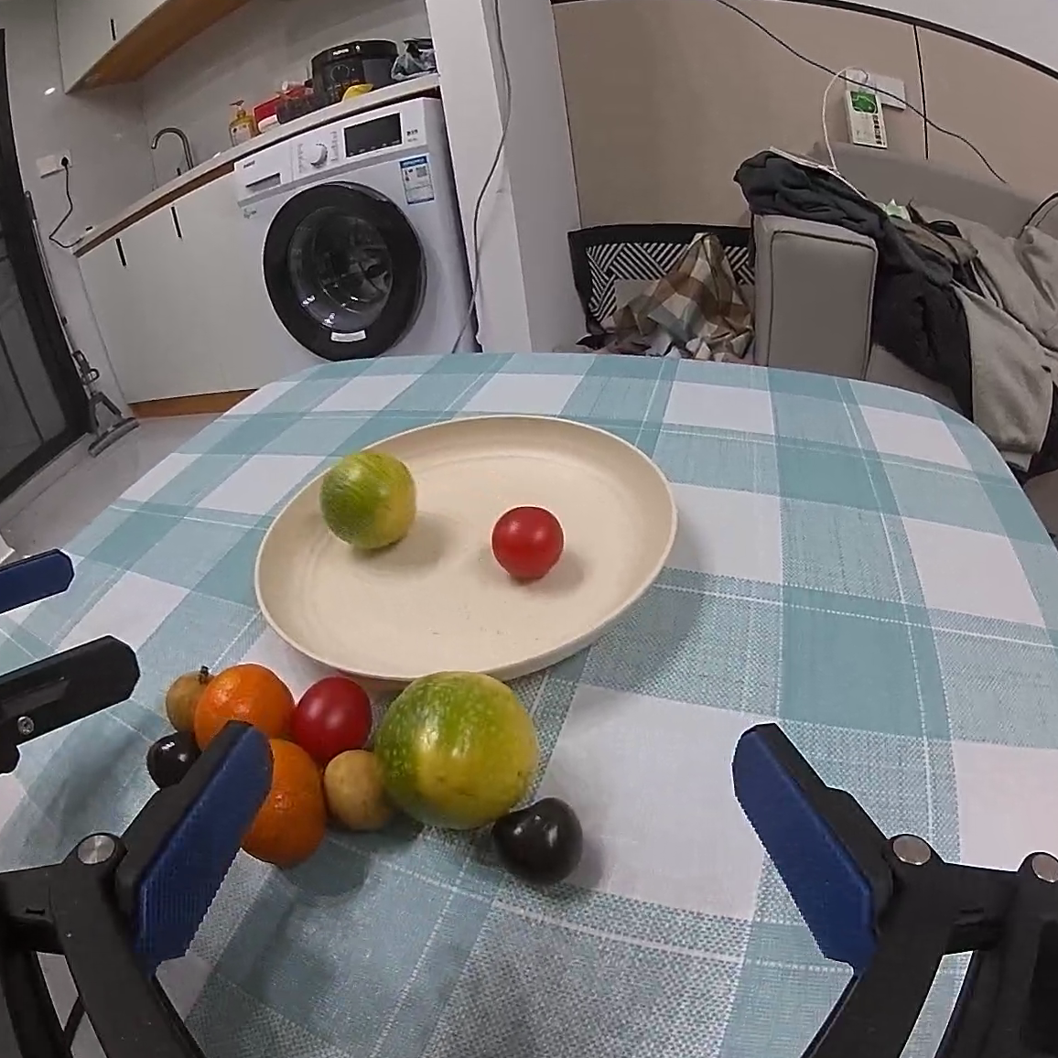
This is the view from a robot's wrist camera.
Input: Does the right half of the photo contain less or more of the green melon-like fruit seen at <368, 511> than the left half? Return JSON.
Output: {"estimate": "less"}
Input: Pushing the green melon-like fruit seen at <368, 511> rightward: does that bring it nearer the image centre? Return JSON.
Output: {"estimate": "yes"}
